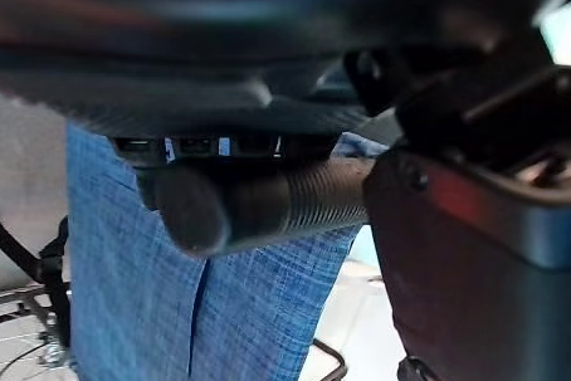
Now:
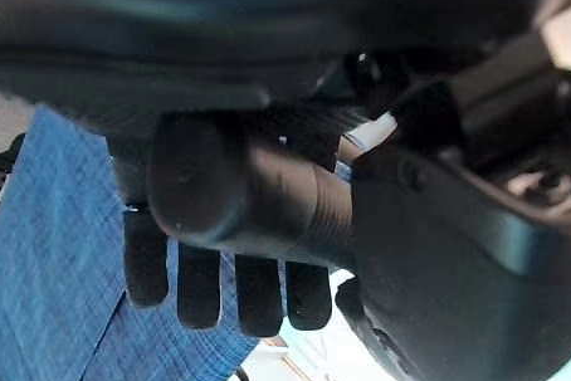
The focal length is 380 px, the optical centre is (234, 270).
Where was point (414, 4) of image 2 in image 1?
on the gripper
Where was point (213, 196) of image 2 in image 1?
moved
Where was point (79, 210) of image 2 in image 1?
[131, 262]
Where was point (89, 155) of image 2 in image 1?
[123, 213]
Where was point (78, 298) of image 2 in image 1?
[158, 335]
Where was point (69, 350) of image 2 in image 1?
out of view
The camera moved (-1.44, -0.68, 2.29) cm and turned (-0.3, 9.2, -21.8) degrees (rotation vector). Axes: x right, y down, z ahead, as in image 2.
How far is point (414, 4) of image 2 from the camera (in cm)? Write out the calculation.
Same point in image 1: it moves with the camera, so can't triangulate
Depth by eye ≈ 4.3 cm
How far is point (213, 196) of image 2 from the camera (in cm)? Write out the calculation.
Same point in image 1: it moved, so can't triangulate
Depth by eye ≈ 7.3 cm
